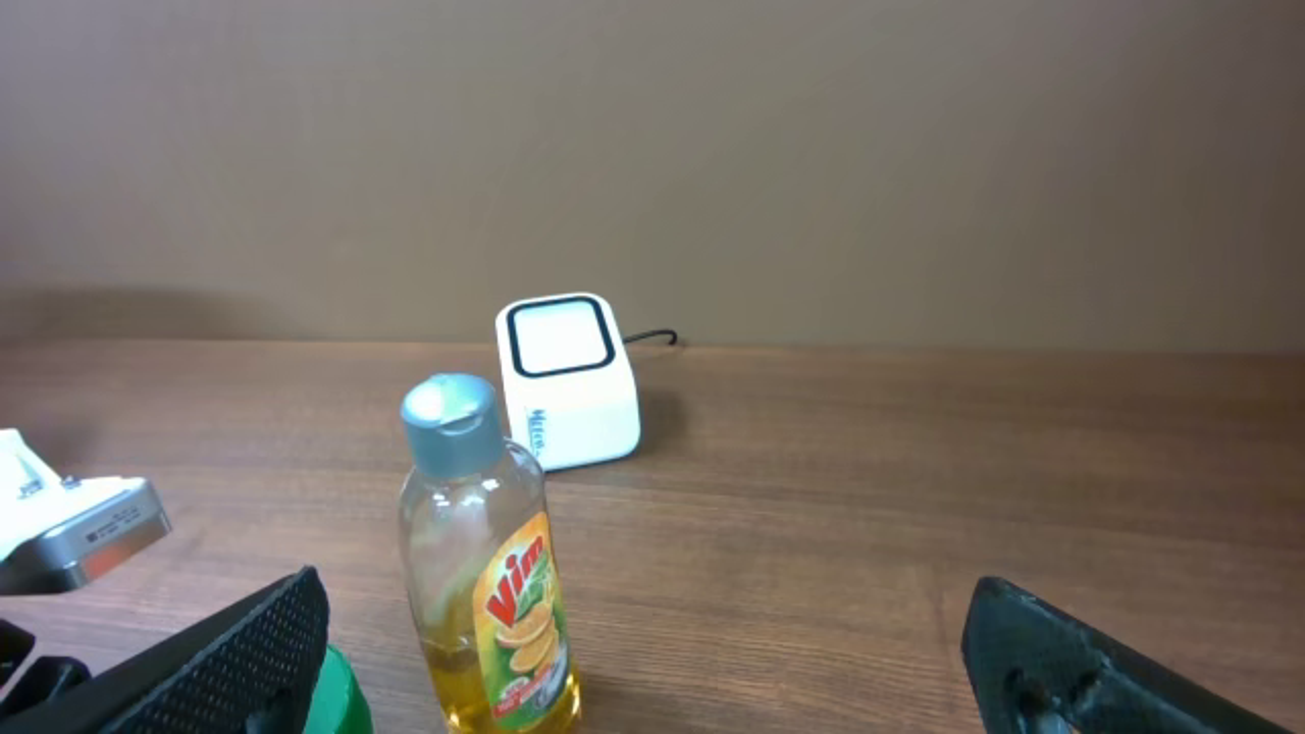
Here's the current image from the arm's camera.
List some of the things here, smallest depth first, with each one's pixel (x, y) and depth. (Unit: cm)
1. dish soap bottle: [484, 584], 23.3 cm
2. white electronic device: [569, 384], 45.4 cm

